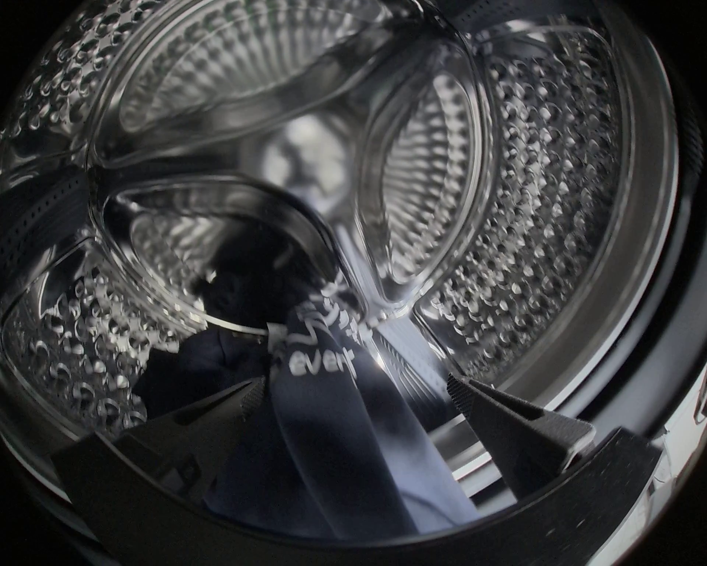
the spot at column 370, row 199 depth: 19.5 centimetres
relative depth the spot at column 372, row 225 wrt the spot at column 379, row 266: -4.9 centimetres
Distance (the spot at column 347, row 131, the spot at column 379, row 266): 17.2 centimetres
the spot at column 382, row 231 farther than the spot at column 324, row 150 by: 7.8 centimetres
